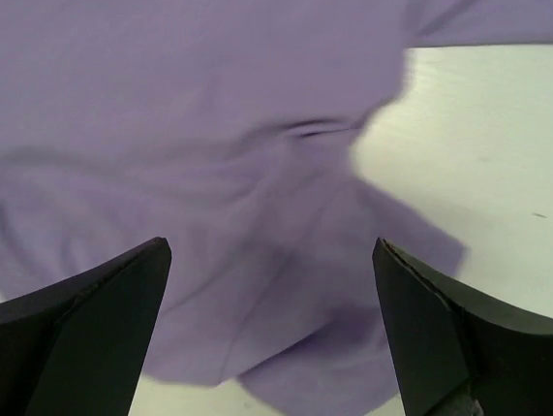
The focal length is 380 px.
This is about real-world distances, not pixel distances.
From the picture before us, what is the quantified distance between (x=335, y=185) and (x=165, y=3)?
6.34 inches

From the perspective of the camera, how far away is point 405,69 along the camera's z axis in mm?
231

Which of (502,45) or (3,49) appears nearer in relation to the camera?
(502,45)

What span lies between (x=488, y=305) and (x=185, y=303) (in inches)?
9.28

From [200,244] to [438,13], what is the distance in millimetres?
213

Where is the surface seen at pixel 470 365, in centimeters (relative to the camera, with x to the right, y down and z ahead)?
(3.7, 3.0, 7.2)

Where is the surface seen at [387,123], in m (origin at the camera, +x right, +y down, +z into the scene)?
(0.071, -0.054, 0.239)

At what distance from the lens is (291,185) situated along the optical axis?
25.5 centimetres

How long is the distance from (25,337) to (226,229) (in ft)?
0.648

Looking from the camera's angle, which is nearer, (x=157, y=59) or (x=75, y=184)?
(x=157, y=59)

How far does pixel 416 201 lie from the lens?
0.807 ft

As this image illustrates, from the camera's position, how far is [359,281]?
0.262 meters

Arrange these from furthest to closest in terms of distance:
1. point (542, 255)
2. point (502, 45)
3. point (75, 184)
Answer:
point (75, 184) → point (542, 255) → point (502, 45)

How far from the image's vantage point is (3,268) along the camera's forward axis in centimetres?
29.9

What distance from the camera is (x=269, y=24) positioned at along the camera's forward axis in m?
0.236

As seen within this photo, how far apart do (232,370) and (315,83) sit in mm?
217

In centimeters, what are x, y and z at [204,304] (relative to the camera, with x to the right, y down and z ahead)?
(-5.3, 7.1, 28.1)

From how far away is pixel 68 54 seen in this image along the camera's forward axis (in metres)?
0.255

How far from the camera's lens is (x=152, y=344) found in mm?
293

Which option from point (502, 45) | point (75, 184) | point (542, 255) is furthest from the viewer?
point (75, 184)

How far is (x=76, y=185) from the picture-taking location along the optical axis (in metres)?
0.271

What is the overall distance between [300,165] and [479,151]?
11.4 cm

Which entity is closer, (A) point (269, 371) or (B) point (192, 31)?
(B) point (192, 31)
